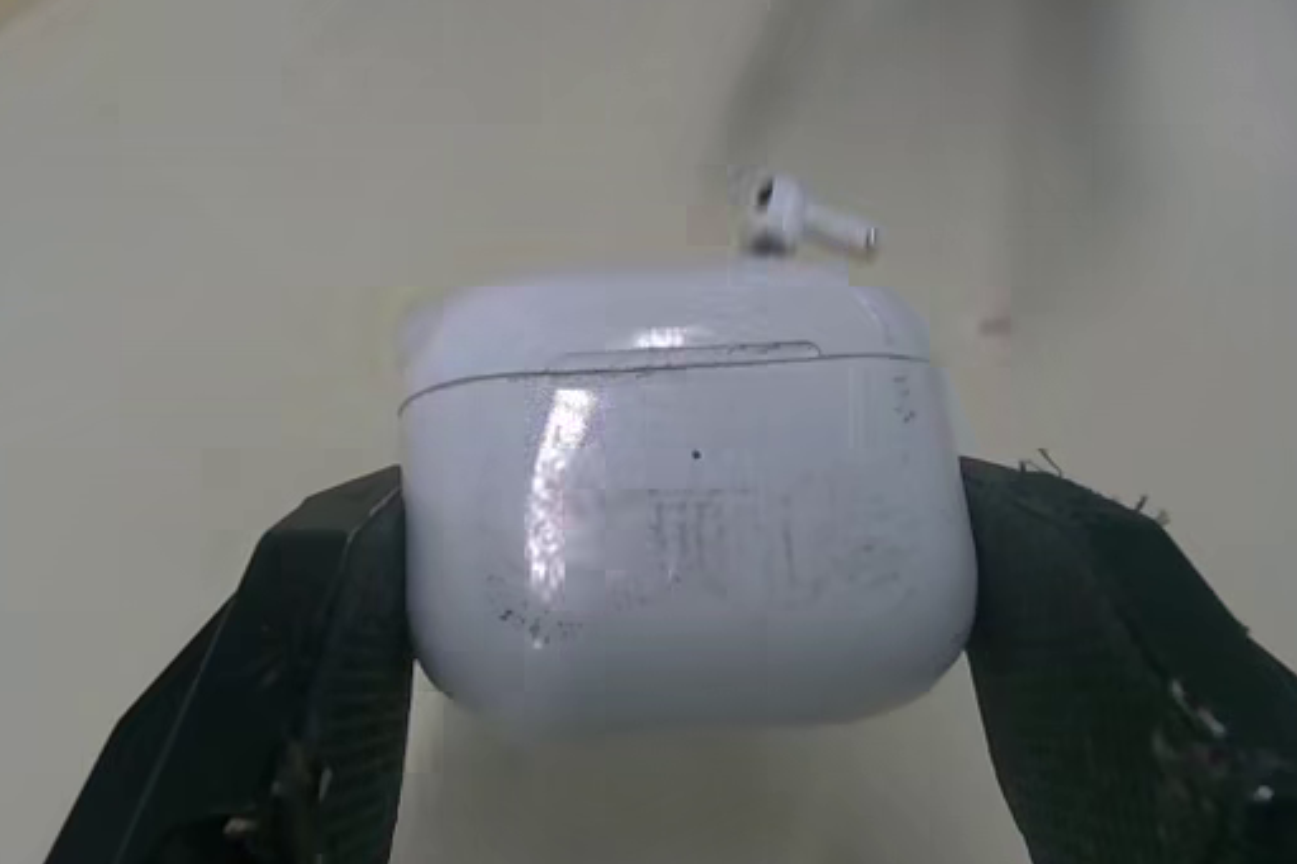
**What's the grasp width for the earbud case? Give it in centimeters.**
5.0 centimeters

